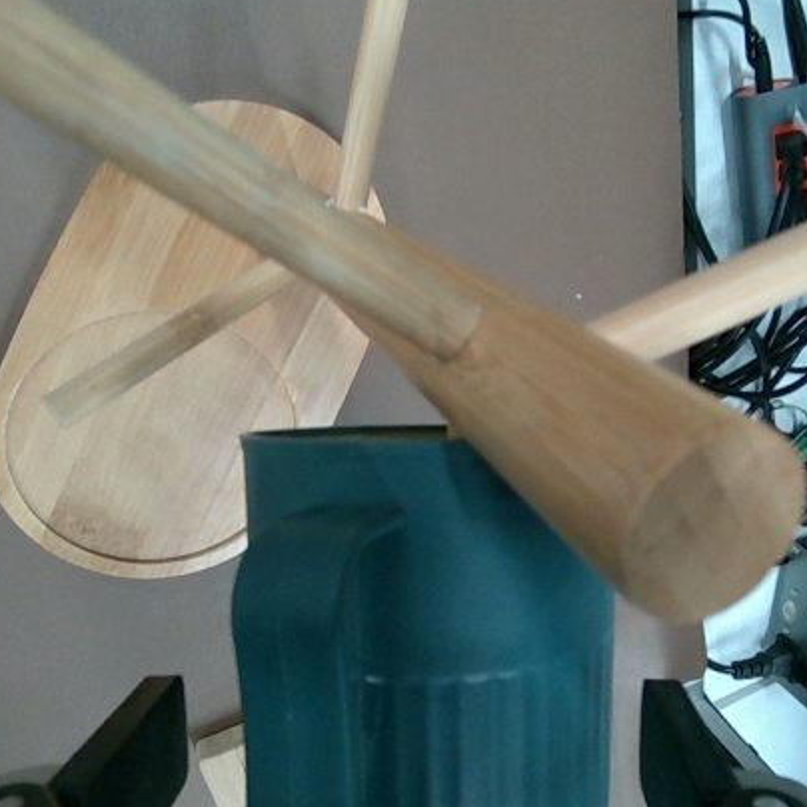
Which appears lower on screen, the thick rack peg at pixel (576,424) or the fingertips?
the fingertips
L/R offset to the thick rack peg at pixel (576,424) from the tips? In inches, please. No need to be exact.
1 to the right
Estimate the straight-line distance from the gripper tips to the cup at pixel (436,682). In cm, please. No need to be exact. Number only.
4
